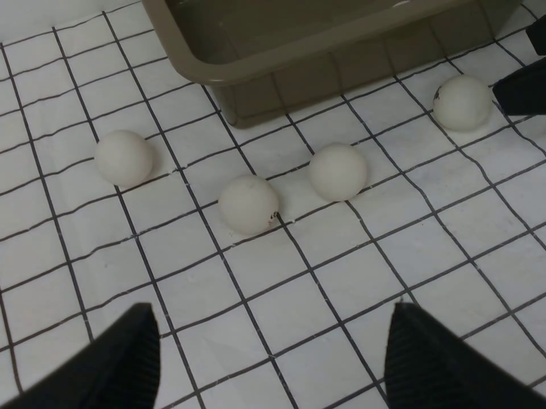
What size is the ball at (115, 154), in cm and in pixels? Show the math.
Physical span ≈ 4.1 cm
Endpoints: (96, 147), (151, 169)
Span in pixels = √((151 − 96)² + (169 − 147)²) = 59 px
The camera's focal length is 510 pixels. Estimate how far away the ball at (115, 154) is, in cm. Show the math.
Distance = focal length × physical span ÷ span in pixels = 510 × 4.1 ÷ 59 = 35.4 cm
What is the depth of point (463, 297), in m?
0.33
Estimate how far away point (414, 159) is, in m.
0.38
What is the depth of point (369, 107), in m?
0.41
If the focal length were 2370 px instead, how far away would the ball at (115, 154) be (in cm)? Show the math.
Distance = focal length × physical span ÷ span in pixels = 2370 × 4.1 ÷ 59 = 164.7 cm
